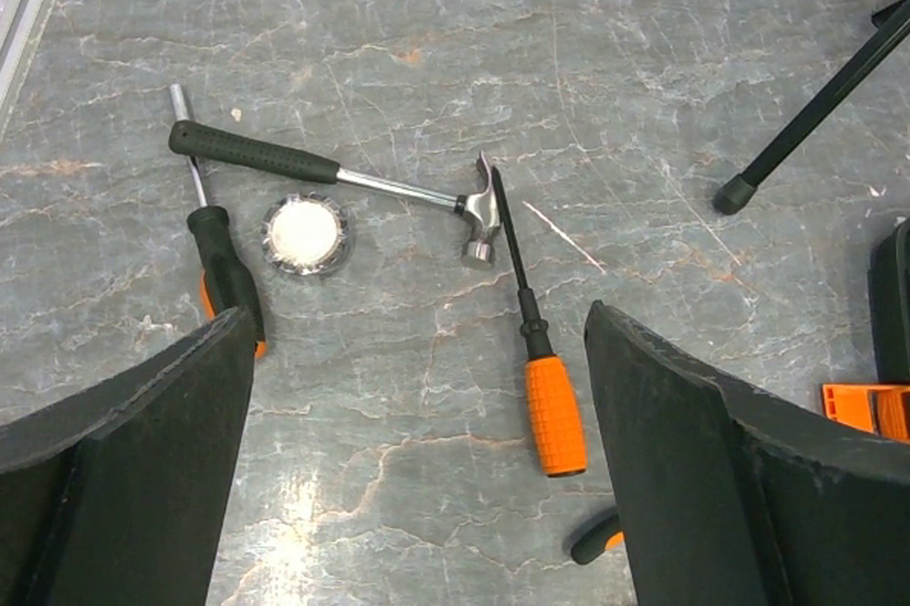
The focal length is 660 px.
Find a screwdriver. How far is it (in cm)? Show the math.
Location: (551, 400)
Edge pixels: (492, 169), (569, 475)
Size in pixels = sqrt((569 - 492)^2 + (475 - 169)^2) = 316 px
Physical size ≈ 18.7 cm
Distance from the camera = focal length * physical size / size in pixels = 660 * 18.7 / 316 = 39.1 cm
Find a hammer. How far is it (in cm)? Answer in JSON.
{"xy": [202, 141], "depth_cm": 40.8}
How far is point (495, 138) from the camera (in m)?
0.446
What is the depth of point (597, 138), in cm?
44.9
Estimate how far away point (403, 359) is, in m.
0.389
